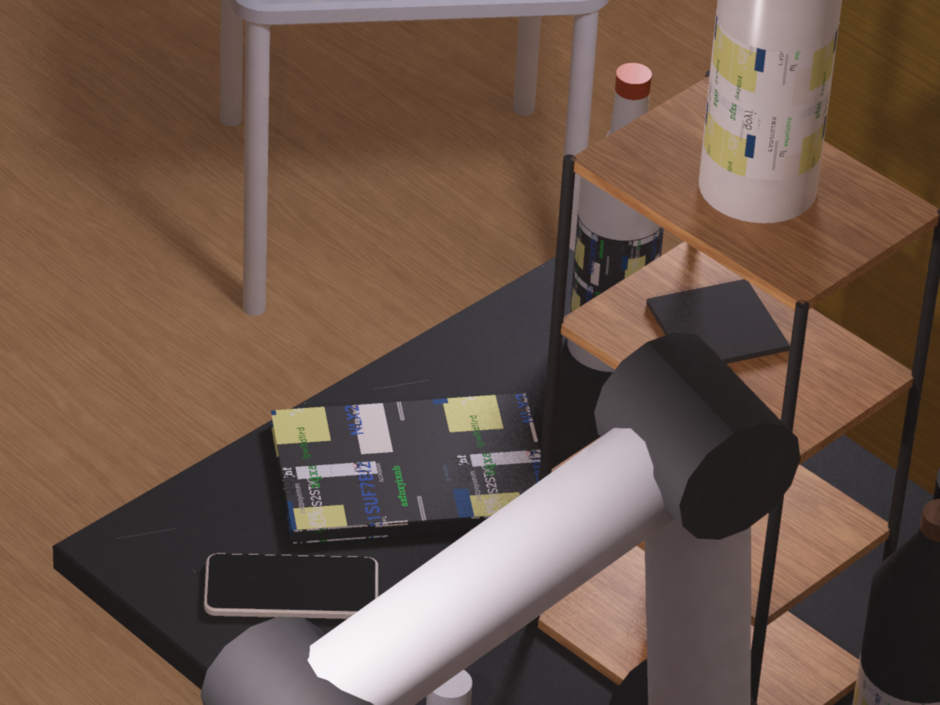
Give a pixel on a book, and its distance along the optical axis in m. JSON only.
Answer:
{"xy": [403, 465], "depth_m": 3.351}

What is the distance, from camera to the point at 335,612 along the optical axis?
10.566 ft

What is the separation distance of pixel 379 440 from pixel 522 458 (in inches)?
4.91

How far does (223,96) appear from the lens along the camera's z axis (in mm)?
4992

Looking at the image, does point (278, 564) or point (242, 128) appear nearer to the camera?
point (278, 564)

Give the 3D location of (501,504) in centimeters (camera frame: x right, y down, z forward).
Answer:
(2.7, 12.9, 331.9)

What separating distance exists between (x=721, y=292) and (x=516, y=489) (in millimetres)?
365

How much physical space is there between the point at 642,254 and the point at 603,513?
807mm

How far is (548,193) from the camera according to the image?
16.214 feet

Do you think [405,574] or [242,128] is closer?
[405,574]

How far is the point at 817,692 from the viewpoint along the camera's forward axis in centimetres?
317.2

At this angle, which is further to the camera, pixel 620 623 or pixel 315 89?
pixel 315 89

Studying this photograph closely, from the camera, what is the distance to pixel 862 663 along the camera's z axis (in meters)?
2.989

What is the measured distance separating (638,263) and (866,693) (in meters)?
0.557

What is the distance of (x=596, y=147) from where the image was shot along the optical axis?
2.929 m

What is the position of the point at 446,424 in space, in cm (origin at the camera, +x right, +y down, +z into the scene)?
(-2.1, 6.3, 339.3)

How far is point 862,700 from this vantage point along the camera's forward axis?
3001mm

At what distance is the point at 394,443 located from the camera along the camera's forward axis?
132.74 inches
